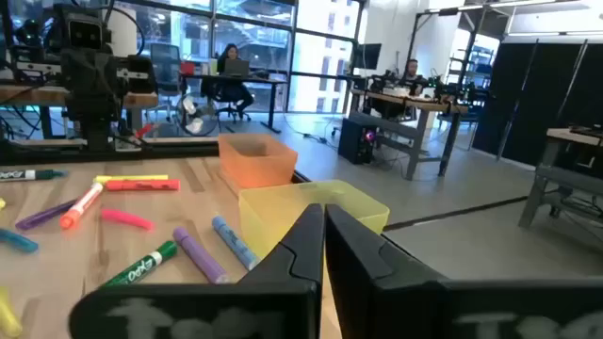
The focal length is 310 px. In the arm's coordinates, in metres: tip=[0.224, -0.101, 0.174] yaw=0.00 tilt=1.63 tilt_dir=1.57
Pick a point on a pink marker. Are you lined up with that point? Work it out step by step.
Pink marker: at (109, 215)
Spot straight below the gripper: below the picture
Gap right in the picture ≈ -0.269 m
Gap up in the picture ≈ 0.301 m
Picture right, in the arm's axes = (cos(yaw), sin(yaw)) = (cos(0.00), sin(0.00)) = (1.000, 0.000)
Picture up, in the arm's axes = (-sin(yaw), cos(yaw)) = (0.000, 1.000)
Move = gap right * picture right + gap up * picture up = -0.269 * (1.000, 0.000) + 0.301 * (0.000, 1.000) = (-0.269, 0.301) m
New position = tip + move = (0.224, -0.101) + (-0.269, 0.301) = (-0.045, 0.200) m
Distance to move = sqrt((-0.269)^2 + 0.301^2) = 0.404 m
Lined up (within 0.02 m)? 0.404 >= 0.02, so no
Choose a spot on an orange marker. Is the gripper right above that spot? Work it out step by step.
Orange marker: at (70, 217)
Spot straight below the gripper: below the picture
Gap right in the picture ≈ -0.303 m
Gap up in the picture ≈ 0.269 m
Picture right, in the arm's axes = (cos(yaw), sin(yaw)) = (cos(0.00), sin(0.00)) = (1.000, 0.000)
Picture up, in the arm's axes = (-sin(yaw), cos(yaw)) = (0.000, 1.000)
Move = gap right * picture right + gap up * picture up = -0.303 * (1.000, 0.000) + 0.269 * (0.000, 1.000) = (-0.303, 0.269) m
New position = tip + move = (0.224, -0.101) + (-0.303, 0.269) = (-0.079, 0.168) m
Distance to move = sqrt((-0.303)^2 + 0.269^2) = 0.405 m
Lined up (within 0.02 m)? 0.405 >= 0.02, so no
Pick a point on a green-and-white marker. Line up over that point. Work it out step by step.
Green-and-white marker: at (143, 266)
Spot straight below the gripper: below the picture
Gap right in the picture ≈ -0.166 m
Gap up in the picture ≈ 0.188 m
Picture right, in the arm's axes = (cos(yaw), sin(yaw)) = (cos(0.00), sin(0.00)) = (1.000, 0.000)
Picture up, in the arm's axes = (-sin(yaw), cos(yaw)) = (0.000, 1.000)
Move = gap right * picture right + gap up * picture up = -0.166 * (1.000, 0.000) + 0.188 * (0.000, 1.000) = (-0.166, 0.188) m
New position = tip + move = (0.224, -0.101) + (-0.166, 0.188) = (0.058, 0.087) m
Distance to move = sqrt((-0.166)^2 + 0.188^2) = 0.251 m
Lined up already (within 0.02 m)? 0.251 >= 0.02, so no
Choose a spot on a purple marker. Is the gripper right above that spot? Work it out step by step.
Purple marker: at (205, 263)
Spot straight below the gripper: below the picture
Gap right in the picture ≈ -0.103 m
Gap up in the picture ≈ 0.205 m
Picture right, in the arm's axes = (cos(yaw), sin(yaw)) = (cos(0.00), sin(0.00)) = (1.000, 0.000)
Picture up, in the arm's axes = (-sin(yaw), cos(yaw)) = (0.000, 1.000)
Move = gap right * picture right + gap up * picture up = -0.103 * (1.000, 0.000) + 0.205 * (0.000, 1.000) = (-0.103, 0.205) m
New position = tip + move = (0.224, -0.101) + (-0.103, 0.205) = (0.121, 0.104) m
Distance to move = sqrt((-0.103)^2 + 0.205^2) = 0.229 m
Lined up (within 0.02 m)? 0.229 >= 0.02, so no
